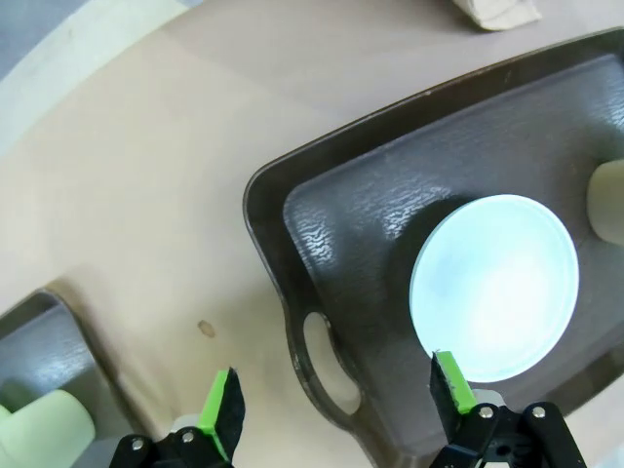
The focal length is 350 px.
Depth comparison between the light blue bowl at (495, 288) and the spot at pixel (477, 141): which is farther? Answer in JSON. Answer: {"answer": "spot at pixel (477, 141)"}
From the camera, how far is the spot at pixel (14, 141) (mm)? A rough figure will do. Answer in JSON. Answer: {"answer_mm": 255}
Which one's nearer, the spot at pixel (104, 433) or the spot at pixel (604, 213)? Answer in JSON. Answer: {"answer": "spot at pixel (604, 213)"}
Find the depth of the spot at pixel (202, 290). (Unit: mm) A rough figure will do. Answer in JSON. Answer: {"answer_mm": 255}
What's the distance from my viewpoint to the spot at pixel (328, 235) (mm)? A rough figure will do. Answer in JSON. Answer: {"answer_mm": 241}
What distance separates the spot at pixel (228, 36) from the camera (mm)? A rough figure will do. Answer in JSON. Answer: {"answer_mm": 233}
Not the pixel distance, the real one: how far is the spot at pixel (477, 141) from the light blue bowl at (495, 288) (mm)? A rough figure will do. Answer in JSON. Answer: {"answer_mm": 106}
